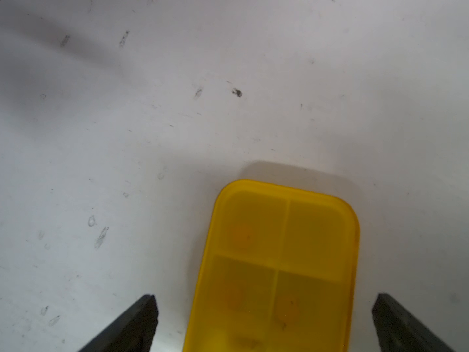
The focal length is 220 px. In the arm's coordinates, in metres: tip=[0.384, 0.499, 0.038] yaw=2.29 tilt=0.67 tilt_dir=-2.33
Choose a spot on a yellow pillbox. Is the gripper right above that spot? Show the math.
Yellow pillbox: at (283, 245)
Spot straight below the gripper: (267, 302)
Error right in the image ≈ 0.008 m
Error up in the image ≈ 0.024 m
Image right, in the arm's axes = (cos(yaw), sin(yaw)) = (cos(2.29), sin(2.29)) = (-0.659, 0.752)
Image up, in the arm's axes = (-sin(yaw), cos(yaw)) = (-0.752, -0.659)
Move = error right × image right + error up × image up = 0.008 × (-0.659, 0.752) + 0.024 × (-0.752, -0.659) = (-0.023, -0.010) m
Goal = tip + move = (0.384, 0.499) + (-0.023, -0.010) = (0.361, 0.489) m
Distance to move = √((-0.023)² + (-0.010)²) = 0.025 m
Lined up (within 0.02 m)? 0.025 ≥ 0.02, so no
